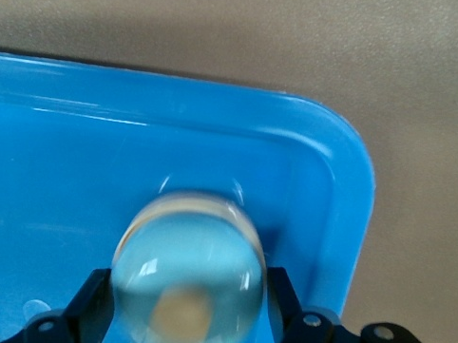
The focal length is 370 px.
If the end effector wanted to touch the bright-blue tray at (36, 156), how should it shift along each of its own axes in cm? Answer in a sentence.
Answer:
Head 6.8 cm to the left, 5.6 cm up and 0.8 cm forward.
